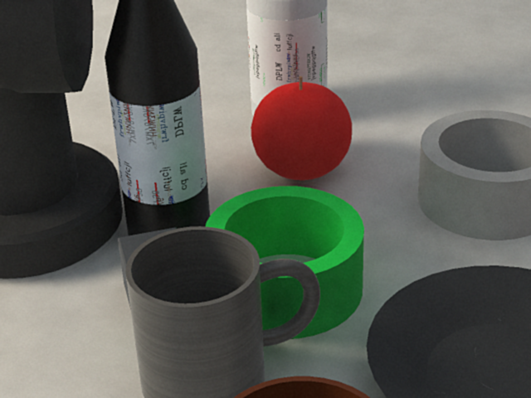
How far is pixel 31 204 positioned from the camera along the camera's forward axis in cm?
69.8

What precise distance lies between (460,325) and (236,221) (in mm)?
158

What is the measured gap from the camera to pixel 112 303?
0.671 m

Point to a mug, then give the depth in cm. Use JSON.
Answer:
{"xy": [211, 330], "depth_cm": 54.4}

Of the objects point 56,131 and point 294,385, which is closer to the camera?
point 294,385

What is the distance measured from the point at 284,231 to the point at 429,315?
0.397ft

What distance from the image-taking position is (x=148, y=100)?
65.2 centimetres

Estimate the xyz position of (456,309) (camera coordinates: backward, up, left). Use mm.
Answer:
(-639, -69, -119)

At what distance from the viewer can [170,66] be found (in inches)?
25.35

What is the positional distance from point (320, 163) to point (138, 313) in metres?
0.246

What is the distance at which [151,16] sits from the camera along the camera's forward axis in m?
0.634

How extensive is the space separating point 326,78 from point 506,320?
0.300 meters

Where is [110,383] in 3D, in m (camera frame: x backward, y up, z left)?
(-0.609, -0.109, 0.091)

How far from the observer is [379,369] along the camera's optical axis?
580mm

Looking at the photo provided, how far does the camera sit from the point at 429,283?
2.112 ft

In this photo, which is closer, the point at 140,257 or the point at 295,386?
the point at 295,386

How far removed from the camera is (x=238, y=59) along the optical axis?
97.2 cm

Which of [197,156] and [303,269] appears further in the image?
[197,156]
